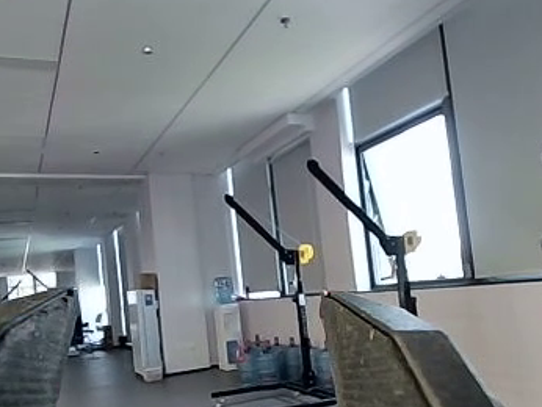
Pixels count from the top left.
Query: For this image, determine the depth of the point at <422, 360>. (in cm)
Result: 6.9 centimeters
Query: Give me the range from the camera to the point at <414, 334>. (in cm)
Result: 7.3 centimeters
Query: I want to know how far the point at <260, 5> is from the point at <414, 334>. (in cm)
Result: 307.7 centimeters
Query: Please compute the straight-line distance between the point at <397, 376> and the point at <437, 406>. (in cm)
Result: 0.7 centimeters
